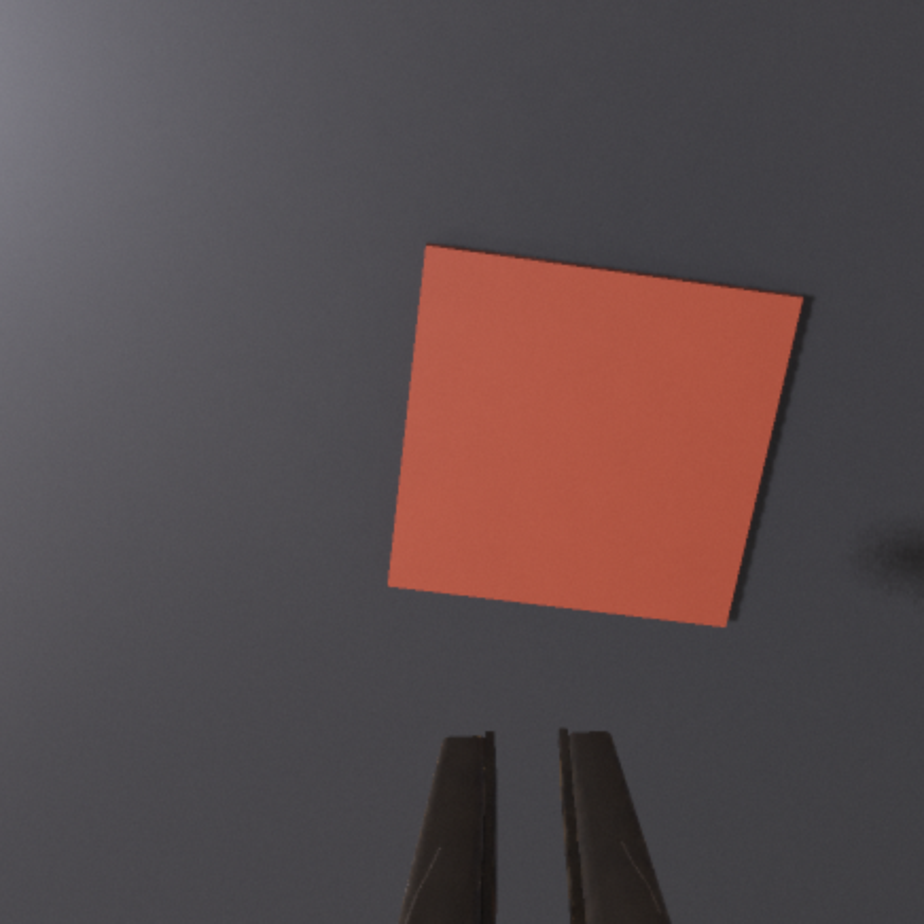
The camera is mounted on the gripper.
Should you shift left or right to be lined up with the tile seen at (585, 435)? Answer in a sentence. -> With respect to the fingers, the tile seen at (585, 435) is located on the right.
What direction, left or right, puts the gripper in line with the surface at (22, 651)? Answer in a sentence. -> With the gripper as reference, the surface at (22, 651) sits to the left.
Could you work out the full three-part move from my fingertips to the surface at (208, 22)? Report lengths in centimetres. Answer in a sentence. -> Measured from the fingertips in the gripper frame, the surface at (208, 22) lies 5.2 cm to the left, 8.8 cm up and 7.9 cm forward.
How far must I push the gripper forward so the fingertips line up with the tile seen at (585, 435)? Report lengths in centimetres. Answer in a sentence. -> The tile seen at (585, 435) lies ahead of the gripper tips, along the gripper axis, by 7.4 cm.
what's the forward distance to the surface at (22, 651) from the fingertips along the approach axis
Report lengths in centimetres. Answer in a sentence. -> Moving straight along its axis, the tool tip reaches the level of the surface at (22, 651) after 7.7 cm.
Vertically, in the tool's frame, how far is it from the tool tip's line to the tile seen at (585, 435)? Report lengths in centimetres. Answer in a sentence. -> Relative to where the jaws point in the wrist view, the tile seen at (585, 435) is 1.5 cm up.
